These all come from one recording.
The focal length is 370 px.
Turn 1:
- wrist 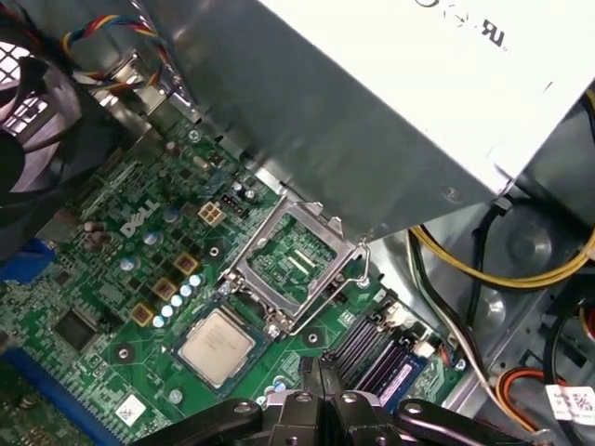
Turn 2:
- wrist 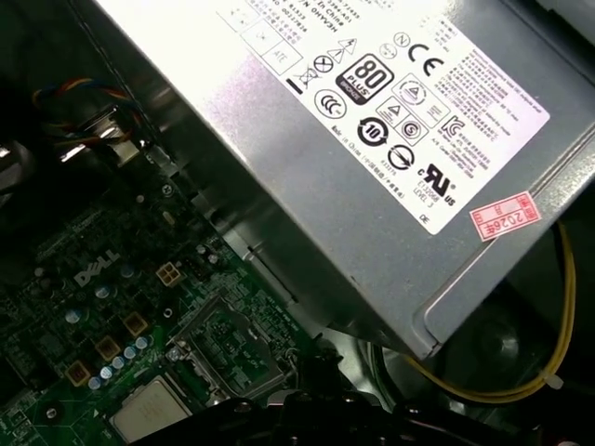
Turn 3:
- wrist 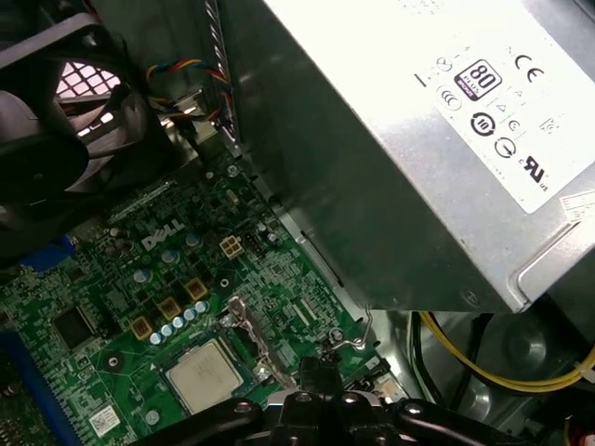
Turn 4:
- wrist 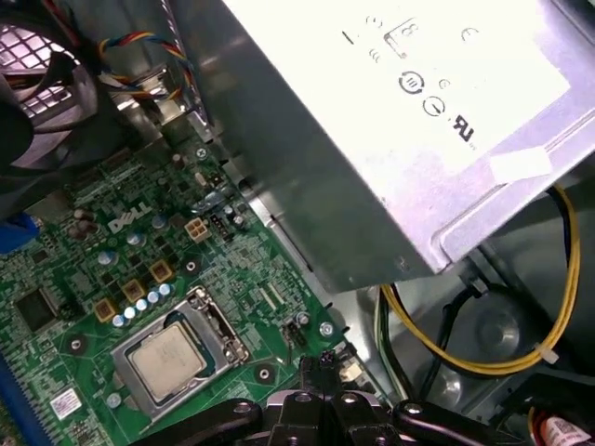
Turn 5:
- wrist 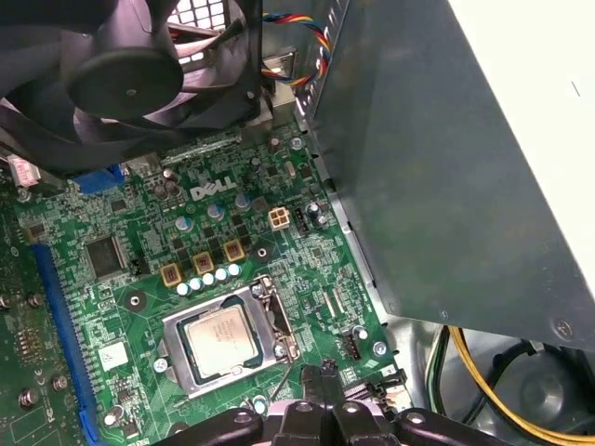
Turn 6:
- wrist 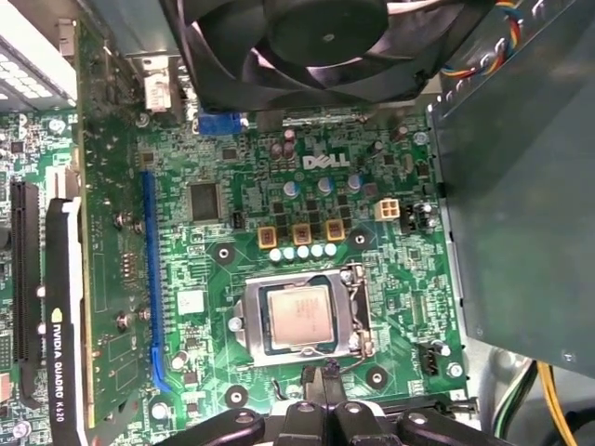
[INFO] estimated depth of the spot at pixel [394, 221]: 20.9 cm
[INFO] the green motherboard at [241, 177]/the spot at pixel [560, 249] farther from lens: the green motherboard at [241, 177]
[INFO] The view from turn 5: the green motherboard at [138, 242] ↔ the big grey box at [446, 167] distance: 16.9 cm
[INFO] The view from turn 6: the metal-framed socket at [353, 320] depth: 19.7 cm
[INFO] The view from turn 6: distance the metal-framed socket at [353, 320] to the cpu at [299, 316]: 3.0 cm
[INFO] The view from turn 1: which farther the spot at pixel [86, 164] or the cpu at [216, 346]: the cpu at [216, 346]
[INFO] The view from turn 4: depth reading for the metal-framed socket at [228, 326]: 20.9 cm
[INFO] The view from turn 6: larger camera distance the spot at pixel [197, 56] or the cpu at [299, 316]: the cpu at [299, 316]
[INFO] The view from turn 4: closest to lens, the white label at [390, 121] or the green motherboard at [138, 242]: the white label
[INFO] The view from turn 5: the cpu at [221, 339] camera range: 19.9 cm
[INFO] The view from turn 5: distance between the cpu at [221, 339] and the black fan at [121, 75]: 13.8 cm
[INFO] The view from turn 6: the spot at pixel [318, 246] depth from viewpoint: 19.5 cm
